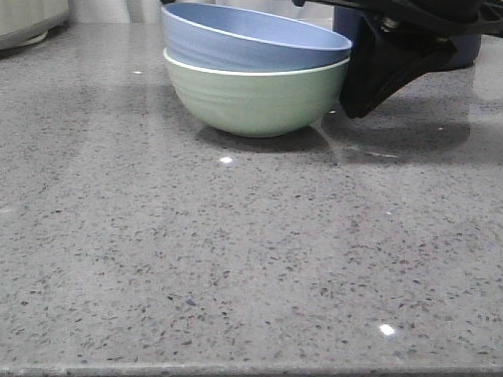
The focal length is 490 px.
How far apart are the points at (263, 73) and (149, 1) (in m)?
0.521
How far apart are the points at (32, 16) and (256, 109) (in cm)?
40.4
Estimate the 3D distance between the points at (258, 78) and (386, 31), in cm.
7.6
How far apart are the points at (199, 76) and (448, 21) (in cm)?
14.4
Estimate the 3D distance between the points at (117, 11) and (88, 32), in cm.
5.7
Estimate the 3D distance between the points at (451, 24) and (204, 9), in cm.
19.7
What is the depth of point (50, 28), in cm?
62.6
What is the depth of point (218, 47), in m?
0.287
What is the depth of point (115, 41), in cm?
75.7
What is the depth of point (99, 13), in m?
0.742
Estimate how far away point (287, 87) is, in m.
0.295
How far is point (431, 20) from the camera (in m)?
0.253
